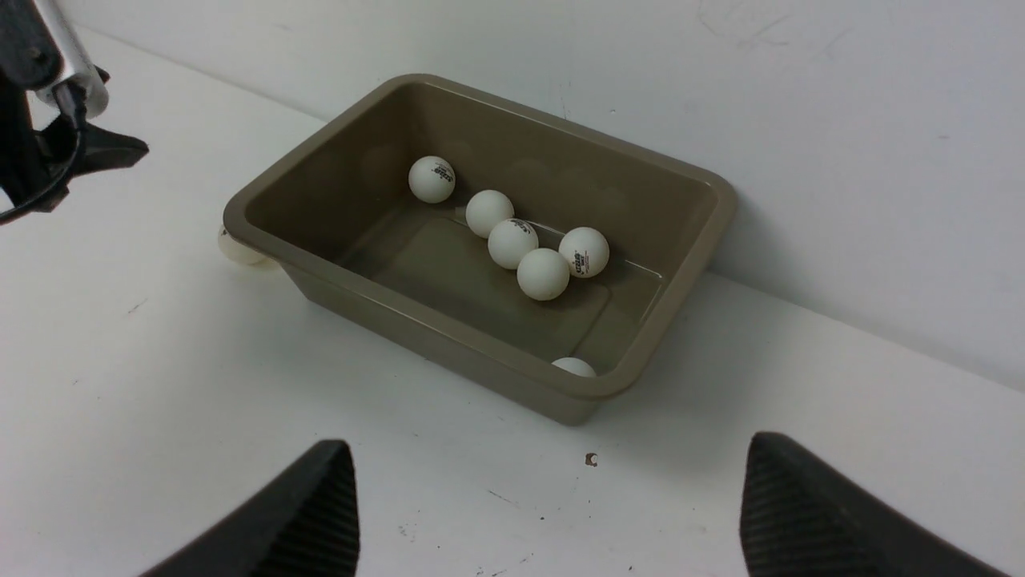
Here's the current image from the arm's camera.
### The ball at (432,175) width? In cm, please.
Somewhere near 3.9 centimeters.

